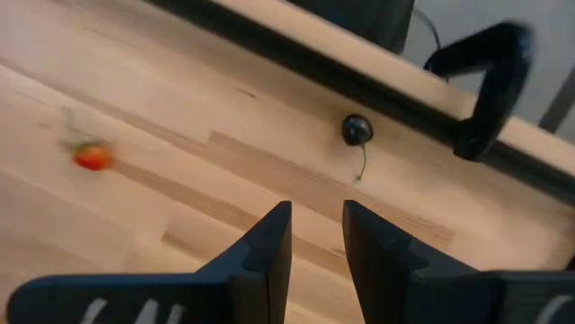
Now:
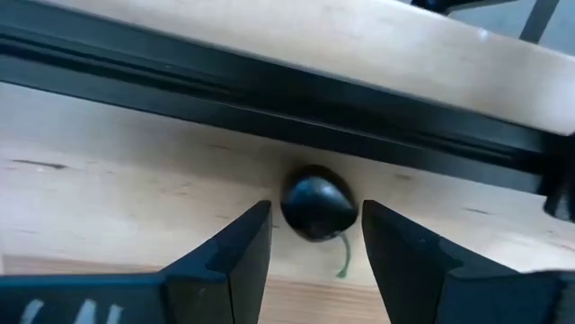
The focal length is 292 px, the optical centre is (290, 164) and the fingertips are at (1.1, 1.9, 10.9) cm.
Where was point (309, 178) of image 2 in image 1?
[355, 118]
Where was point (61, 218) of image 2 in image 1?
[243, 119]
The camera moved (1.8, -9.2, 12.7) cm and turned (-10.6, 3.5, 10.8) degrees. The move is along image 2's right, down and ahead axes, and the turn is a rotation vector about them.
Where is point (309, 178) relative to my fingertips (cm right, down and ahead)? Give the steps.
Match in image 1: (355, 118)
Lens distortion: small
Corrected for the turn = (355, 118) rotated by (10.6, -3.5, -10.8) degrees = (324, 51)
Shift in y = 51 - 178 = -127 px
Pixels from centre = 51 - 164 = -113 px
Depth = (focal length × move down - pixels from centre × move ahead) / shift = (292 × (-9.2) - (-113) × 12.7) / (-127) = (-2686.4 - (-1435.1)) / (-127) = -1251.3 / (-127) = 9.9 cm
Right of the camera = (x - centre x) × depth / focal length = (309 - 290) × 9.9 / 292 = 0.6 cm
Down from the camera = (y - centre y) × depth / focal length = (178 - 164) × 9.9 / 292 = 0.5 cm
Offset = (right, down, depth) - fingertips = (0.6, 0.5, 9.9) - (1.1, 1.9, 10.9) = (-0.5, -1.4, -1.0) cm
If I closed now, would that point be between the fingertips? maybe
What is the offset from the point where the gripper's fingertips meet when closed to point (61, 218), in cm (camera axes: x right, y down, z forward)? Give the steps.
Match in image 1: (243, 119)
Lens distortion: small
Corrected for the turn = (243, 119) rotated by (10.6, -3.5, -10.8) degrees = (209, 73)
Shift in x = 209 - 61 = 148 px
Pixels from centre = 209 - 290 = -81 px
Depth = (focal length × move right - pixels from centre × move ahead) / shift = (292 × 1.8 - (-81) × 12.7) / 148 = (525.6 - (-1028.7)) / 148 = 1554.3 / 148 = 10.5 cm
Right of the camera = (x - centre x) × depth / focal length = (61 - 290) × 10.5 / 292 = -8.2 cm
Down from the camera = (y - centre y) × depth / focal length = (218 - 164) × 10.5 / 292 = 1.9 cm
Offset = (right, down, depth) - fingertips = (-8.2, 1.9, 10.5) - (1.1, 1.9, 10.9) = (-9.3, 0.0, -0.4) cm
If I closed now, would that point be between the fingertips? no
